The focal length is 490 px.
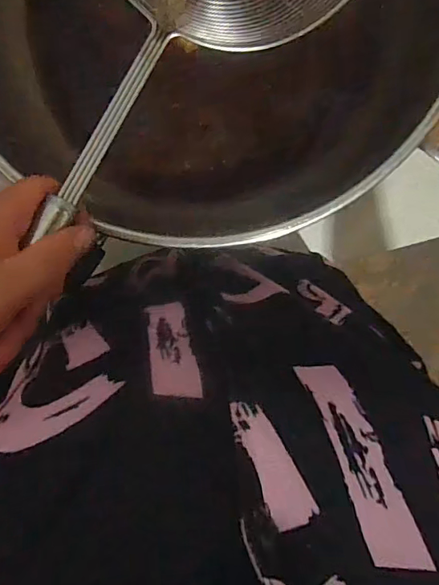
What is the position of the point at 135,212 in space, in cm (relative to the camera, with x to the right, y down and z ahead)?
(-6.9, -6.7, 38.1)

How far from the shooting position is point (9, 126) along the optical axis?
0.303 metres

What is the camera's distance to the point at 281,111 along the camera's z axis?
36.7 centimetres

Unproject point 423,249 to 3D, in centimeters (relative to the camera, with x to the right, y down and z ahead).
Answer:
(53.7, -13.4, 140.9)

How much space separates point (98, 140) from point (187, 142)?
5.38 inches

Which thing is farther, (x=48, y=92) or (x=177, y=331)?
(x=48, y=92)

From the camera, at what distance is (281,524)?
18.9cm

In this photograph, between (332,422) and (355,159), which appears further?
(355,159)

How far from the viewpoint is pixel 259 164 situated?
15.07 inches

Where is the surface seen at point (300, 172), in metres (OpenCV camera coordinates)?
(0.061, -0.096, 0.380)

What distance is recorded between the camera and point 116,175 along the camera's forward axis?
0.370 metres

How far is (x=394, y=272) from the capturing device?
1.488m

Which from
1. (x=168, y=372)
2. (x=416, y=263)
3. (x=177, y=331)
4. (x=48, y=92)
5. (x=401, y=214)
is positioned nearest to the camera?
(x=168, y=372)

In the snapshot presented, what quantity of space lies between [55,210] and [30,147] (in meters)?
0.118

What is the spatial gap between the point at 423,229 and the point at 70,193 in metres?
0.418

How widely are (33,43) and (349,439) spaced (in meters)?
0.373

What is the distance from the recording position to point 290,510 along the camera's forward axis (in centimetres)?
19.1

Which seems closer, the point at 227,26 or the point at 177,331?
the point at 177,331

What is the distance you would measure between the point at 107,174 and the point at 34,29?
6.01 inches

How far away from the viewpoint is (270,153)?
0.379m

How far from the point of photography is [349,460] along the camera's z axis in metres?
0.209

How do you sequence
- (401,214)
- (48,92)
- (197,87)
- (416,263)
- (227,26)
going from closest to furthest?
(227,26) < (197,87) < (48,92) < (401,214) < (416,263)

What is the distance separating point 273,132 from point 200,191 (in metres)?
0.074
